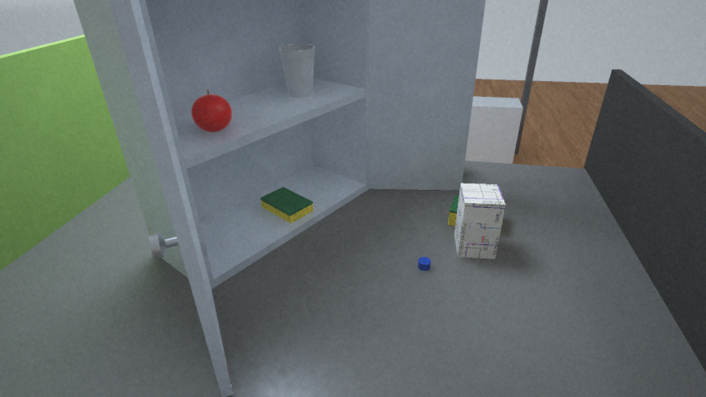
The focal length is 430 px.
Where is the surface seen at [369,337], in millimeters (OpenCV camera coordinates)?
(26, 210, 644)

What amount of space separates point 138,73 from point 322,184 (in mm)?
690

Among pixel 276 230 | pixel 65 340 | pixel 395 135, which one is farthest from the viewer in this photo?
pixel 395 135

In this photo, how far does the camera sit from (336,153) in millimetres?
1040

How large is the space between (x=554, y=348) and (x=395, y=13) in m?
0.649

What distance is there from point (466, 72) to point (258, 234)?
1.763 feet

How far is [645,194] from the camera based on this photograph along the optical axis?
0.784 meters

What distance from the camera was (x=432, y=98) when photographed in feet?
2.975

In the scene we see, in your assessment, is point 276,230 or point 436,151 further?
point 436,151

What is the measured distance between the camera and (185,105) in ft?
2.571

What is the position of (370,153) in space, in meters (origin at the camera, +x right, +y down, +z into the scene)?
(0.041, -0.103, 0.983)

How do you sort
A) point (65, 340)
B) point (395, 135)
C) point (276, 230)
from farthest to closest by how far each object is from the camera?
1. point (395, 135)
2. point (276, 230)
3. point (65, 340)

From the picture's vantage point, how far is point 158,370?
0.600 m

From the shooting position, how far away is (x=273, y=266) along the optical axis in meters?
0.790

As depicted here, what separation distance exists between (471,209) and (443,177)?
0.263m

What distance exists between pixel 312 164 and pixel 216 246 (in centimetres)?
37.7

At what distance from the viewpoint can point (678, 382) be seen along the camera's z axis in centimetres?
56.9

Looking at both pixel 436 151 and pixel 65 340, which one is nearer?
pixel 65 340

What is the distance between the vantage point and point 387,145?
969mm

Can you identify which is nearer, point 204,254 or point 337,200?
point 204,254

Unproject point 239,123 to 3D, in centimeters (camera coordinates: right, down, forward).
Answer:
(-19.8, -13.1, 73.9)

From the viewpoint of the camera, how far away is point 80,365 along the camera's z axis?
60.9 cm

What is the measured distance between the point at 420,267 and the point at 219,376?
1.269ft
